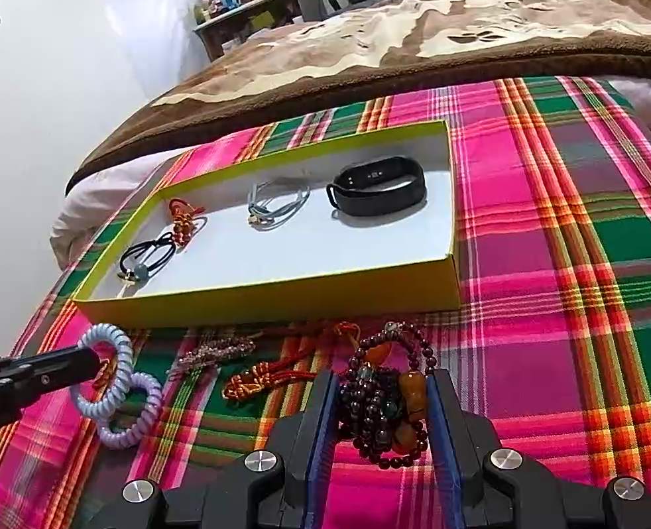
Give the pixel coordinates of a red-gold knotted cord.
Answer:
(276, 376)

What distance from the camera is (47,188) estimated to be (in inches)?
52.43

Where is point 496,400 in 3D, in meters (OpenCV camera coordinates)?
(0.068, 0.055, 0.147)

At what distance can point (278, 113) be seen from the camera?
610 millimetres

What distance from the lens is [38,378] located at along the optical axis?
6.60 inches

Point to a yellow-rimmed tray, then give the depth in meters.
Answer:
(276, 303), 0.210 meters

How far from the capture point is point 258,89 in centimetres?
84.8

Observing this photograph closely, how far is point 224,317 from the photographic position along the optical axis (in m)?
0.23

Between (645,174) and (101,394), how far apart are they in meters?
0.39

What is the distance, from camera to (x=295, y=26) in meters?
1.75

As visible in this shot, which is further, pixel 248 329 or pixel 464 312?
pixel 248 329

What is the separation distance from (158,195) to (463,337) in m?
0.32

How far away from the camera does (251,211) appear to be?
308 mm

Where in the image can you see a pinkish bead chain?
(216, 351)

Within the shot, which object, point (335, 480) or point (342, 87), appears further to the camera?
point (342, 87)

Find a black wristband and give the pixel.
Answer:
(378, 185)

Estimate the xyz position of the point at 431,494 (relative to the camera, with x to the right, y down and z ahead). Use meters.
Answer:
(0.037, 0.085, 0.129)

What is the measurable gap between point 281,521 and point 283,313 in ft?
0.51

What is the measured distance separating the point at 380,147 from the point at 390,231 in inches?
3.27

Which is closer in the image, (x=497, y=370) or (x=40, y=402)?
(x=497, y=370)

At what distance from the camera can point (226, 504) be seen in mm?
63
